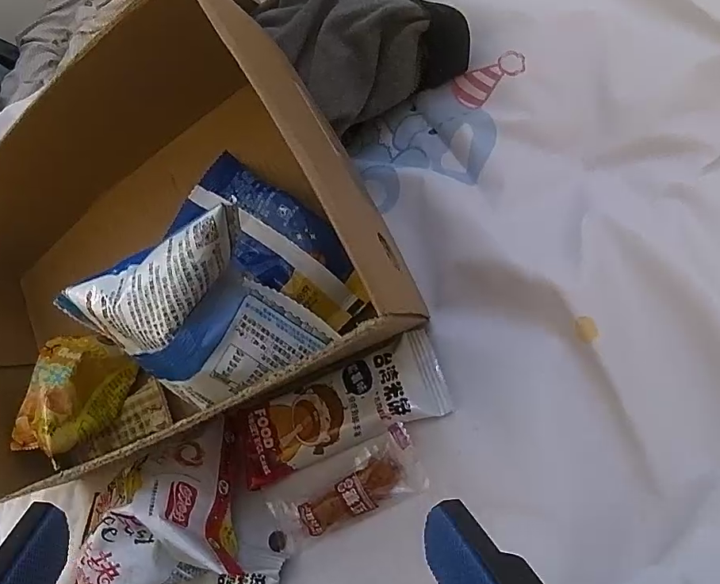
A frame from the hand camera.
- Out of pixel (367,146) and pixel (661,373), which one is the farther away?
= pixel (367,146)
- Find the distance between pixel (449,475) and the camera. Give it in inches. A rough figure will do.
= 7
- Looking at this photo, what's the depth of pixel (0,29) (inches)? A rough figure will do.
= 44
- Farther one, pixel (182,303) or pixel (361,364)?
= pixel (361,364)
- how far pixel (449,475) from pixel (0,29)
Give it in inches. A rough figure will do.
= 70
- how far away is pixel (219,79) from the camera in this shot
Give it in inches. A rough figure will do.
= 10
